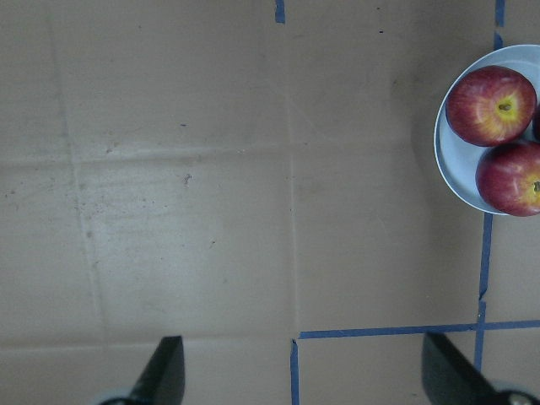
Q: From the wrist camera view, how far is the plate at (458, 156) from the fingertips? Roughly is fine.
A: Roughly 36 cm.
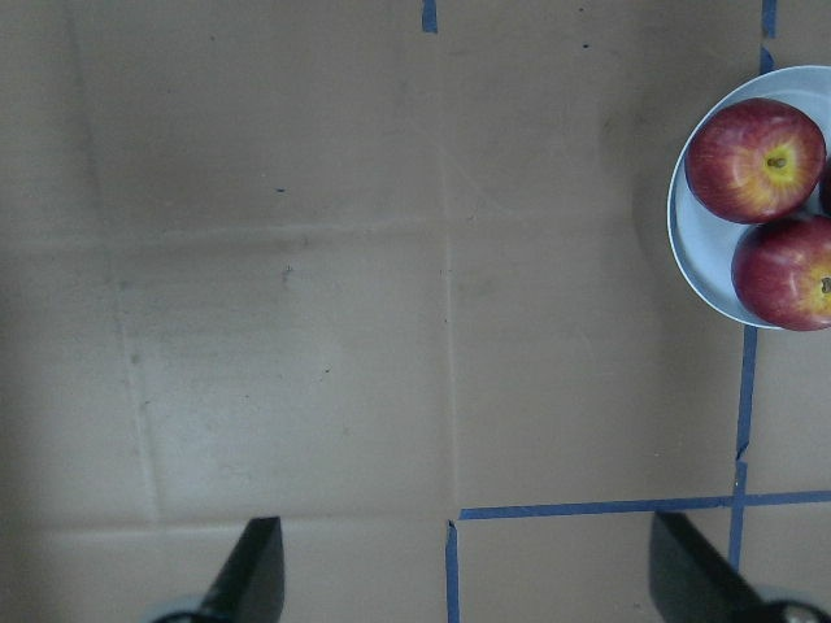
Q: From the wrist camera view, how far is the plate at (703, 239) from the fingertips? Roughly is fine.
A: Roughly 35 cm.
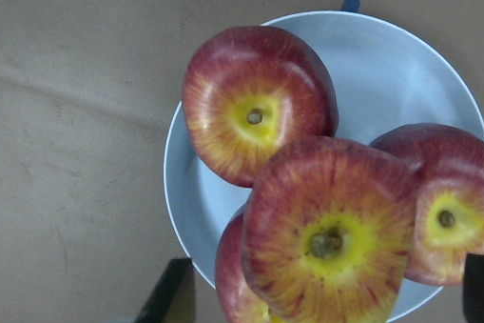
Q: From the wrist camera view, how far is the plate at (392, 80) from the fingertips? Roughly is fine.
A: Roughly 12 cm.
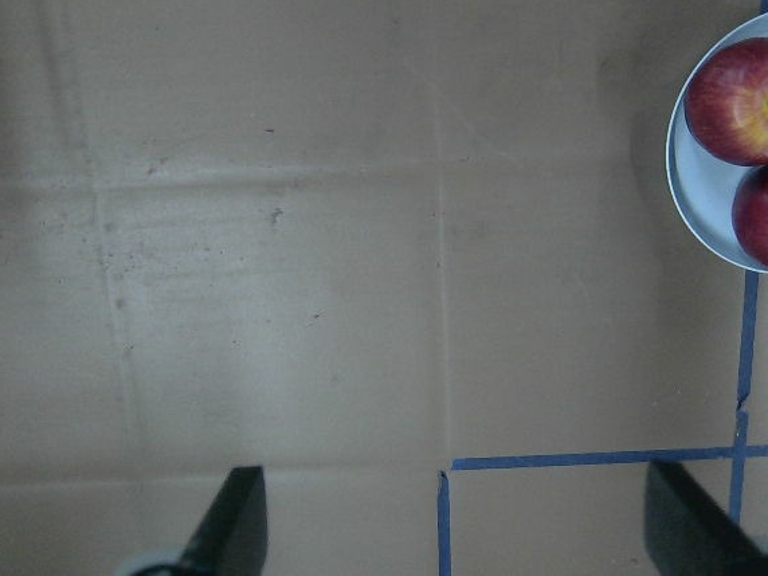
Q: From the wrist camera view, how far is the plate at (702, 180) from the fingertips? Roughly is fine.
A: Roughly 36 cm.
